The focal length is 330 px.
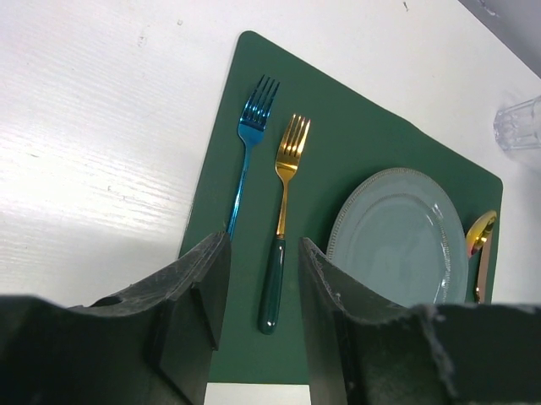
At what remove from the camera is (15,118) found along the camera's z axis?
0.681ft

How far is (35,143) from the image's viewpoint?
0.21 meters

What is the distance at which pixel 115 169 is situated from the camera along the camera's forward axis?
0.770 ft

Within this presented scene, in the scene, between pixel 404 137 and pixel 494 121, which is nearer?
pixel 404 137

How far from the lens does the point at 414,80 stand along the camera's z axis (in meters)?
0.41

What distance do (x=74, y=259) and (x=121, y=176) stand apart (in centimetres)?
6.4

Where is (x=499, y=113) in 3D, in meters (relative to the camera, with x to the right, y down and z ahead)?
(0.345, -0.142, 0.501)

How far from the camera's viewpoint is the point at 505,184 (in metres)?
0.50

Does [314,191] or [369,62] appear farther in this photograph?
[369,62]

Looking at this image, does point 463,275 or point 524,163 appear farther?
point 524,163

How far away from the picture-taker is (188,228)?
258mm

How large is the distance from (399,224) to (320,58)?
0.20 meters

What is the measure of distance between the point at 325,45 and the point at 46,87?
25.3 centimetres

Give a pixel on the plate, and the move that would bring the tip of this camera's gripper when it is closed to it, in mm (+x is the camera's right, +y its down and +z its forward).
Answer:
(393, 240), offset (135, 22, 212)

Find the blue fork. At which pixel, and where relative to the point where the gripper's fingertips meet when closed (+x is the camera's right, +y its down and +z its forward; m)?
(246, 161), offset (-0.019, -0.053, 0.129)

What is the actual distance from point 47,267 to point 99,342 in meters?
0.21

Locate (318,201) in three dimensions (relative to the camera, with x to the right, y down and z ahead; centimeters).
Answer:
(4.3, -0.4, 32.2)

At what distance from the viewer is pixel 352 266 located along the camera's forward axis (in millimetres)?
328

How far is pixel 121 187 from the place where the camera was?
23.6 centimetres
